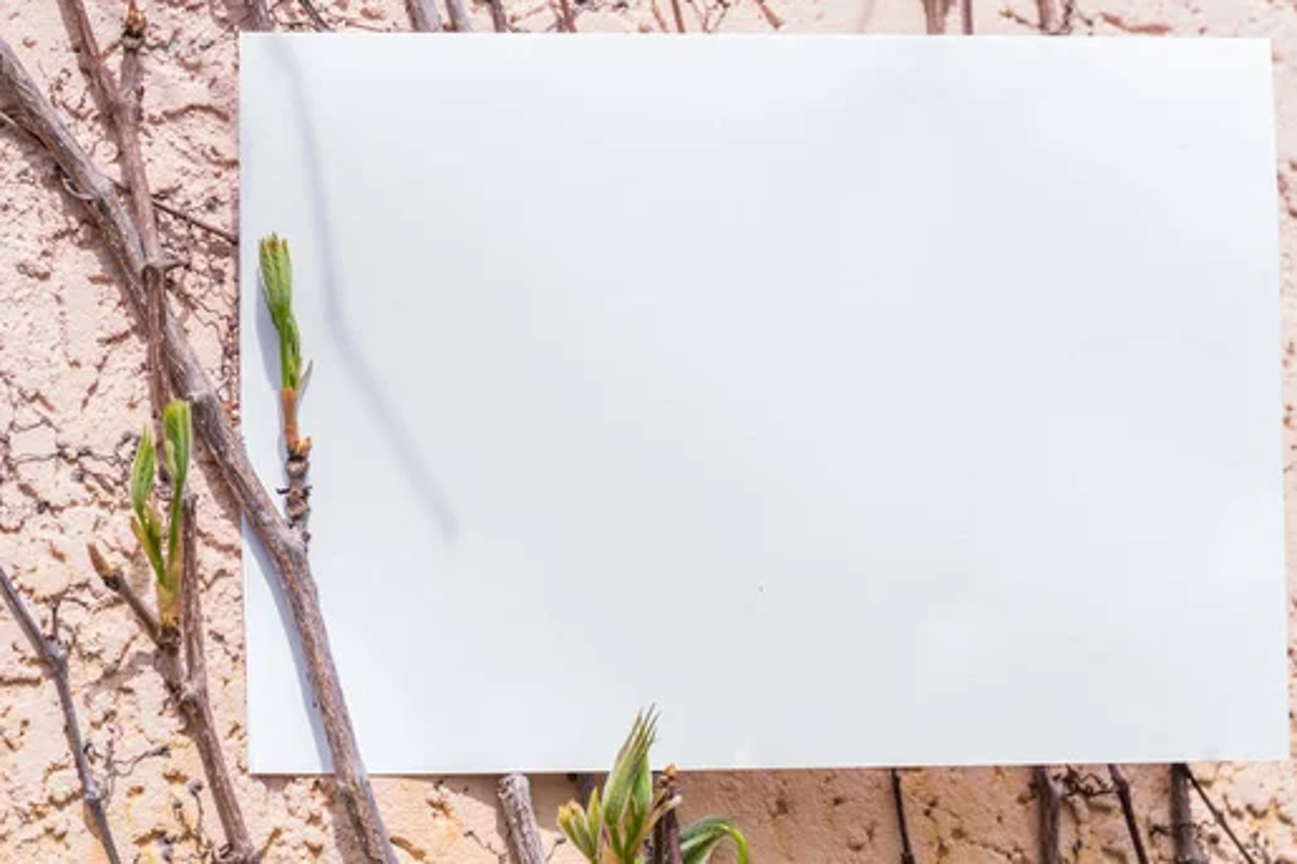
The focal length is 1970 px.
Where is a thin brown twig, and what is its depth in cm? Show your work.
Pixel: (139, 195)
Edge pixels: (129, 8), (164, 467)
Size in the image = √((164 − 129)² + (467 − 8)²) = 460 px
Actual size ≈ 13.3 cm
Distance from the camera = focal length × actual size ÷ size in the image = 1970 × 13.3 ÷ 460 = 57.0 cm
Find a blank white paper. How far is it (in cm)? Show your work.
Pixel: (771, 399)
Edge pixels: (243, 369), (1278, 429)
Size in the image = √((1278 − 243)² + (429 − 369)²) = 1037 px
Actual size ≈ 29.4 cm
Distance from the camera = focal length × actual size ÷ size in the image = 1970 × 29.4 ÷ 1037 = 55.9 cm
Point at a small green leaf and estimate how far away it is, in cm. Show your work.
Pixel: (280, 306)
Edge pixels: (270, 235), (295, 389)
Size in the image = √((295 − 270)² + (389 − 235)²) = 156 px
Actual size ≈ 4.4 cm
Distance from the camera = focal length × actual size ÷ size in the image = 1970 × 4.4 ÷ 156 = 55.6 cm
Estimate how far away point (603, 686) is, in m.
0.56
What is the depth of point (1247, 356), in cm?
56.3
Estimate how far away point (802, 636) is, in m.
0.56
